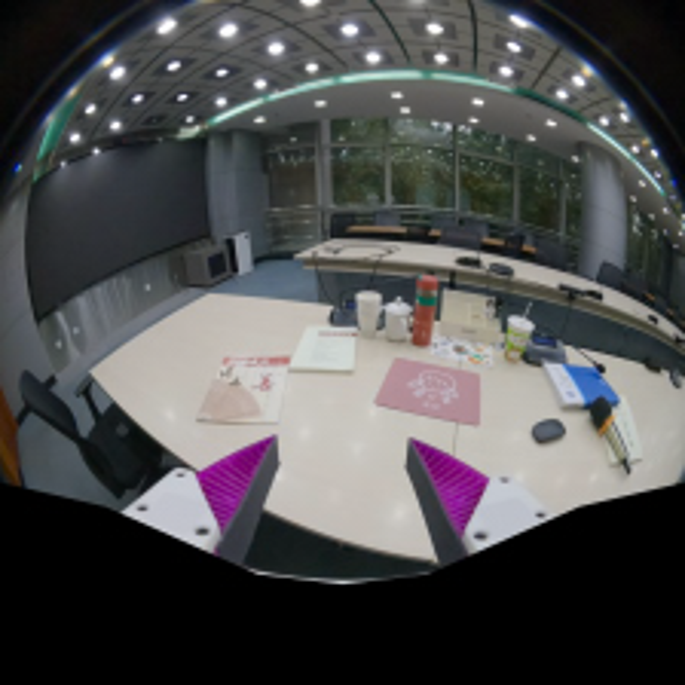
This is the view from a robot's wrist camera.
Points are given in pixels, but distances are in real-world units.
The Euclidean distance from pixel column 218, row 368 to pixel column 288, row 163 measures 5465 mm.
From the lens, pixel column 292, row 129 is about 4151 mm away.
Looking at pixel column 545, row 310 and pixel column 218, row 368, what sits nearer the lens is pixel column 218, row 368.
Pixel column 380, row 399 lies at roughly 633 mm from the camera.
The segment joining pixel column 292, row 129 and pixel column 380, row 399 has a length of 5844 mm.
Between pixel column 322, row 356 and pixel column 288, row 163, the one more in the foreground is pixel column 322, row 356.
